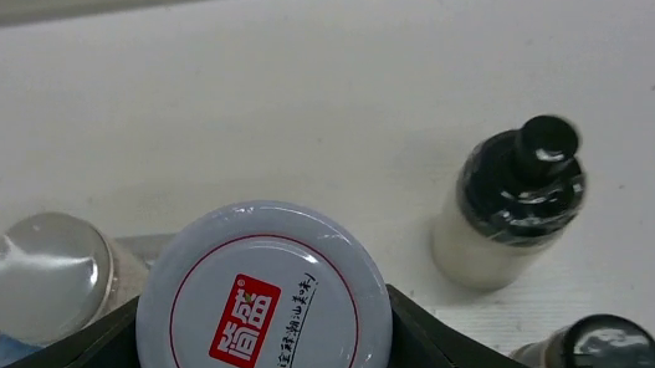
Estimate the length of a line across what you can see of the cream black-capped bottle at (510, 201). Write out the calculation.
Physical size ≈ 5.8 cm
Opposite edges: (465, 163), (556, 240)
Apparent size = √((556 - 465)² + (240 - 163)²) = 119 px
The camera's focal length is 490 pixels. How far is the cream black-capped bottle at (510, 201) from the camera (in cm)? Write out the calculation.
Distance from the camera = focal length · physical size / apparent size = 490 · 5.8 / 119 = 23.9 cm
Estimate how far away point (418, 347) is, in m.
0.097
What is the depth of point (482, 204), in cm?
23.8
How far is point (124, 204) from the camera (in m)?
0.391
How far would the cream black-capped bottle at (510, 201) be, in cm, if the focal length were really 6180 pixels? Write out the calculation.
Distance from the camera = focal length · physical size / apparent size = 6180 · 5.8 / 119 = 301.2 cm
